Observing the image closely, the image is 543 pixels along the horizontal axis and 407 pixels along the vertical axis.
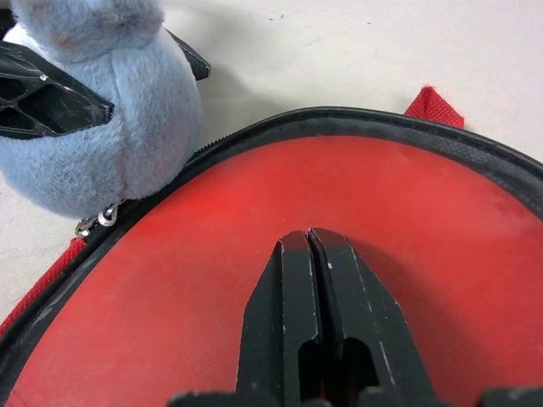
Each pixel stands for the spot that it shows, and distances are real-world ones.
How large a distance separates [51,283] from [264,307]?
0.079 metres

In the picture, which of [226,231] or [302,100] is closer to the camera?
[226,231]

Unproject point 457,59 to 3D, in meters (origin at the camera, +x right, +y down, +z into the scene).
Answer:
(0.086, -0.067, 0.162)

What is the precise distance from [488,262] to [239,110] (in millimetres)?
119

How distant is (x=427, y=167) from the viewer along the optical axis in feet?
0.378

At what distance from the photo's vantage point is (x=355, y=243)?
0.341ft

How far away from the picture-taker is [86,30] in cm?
9.0

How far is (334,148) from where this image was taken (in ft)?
0.402

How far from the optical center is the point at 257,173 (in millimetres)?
121

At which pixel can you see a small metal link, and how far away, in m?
(94,223), 0.118 m

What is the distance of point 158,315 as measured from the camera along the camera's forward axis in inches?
3.99

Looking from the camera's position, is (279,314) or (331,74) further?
(331,74)

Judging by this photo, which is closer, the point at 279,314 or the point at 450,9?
the point at 279,314

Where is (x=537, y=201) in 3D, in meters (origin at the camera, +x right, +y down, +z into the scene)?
(0.081, -0.001, 0.106)

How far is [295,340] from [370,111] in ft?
0.307

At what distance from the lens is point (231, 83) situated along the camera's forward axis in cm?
17.8

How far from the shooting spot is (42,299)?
10.7cm

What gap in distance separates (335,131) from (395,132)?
0.021m
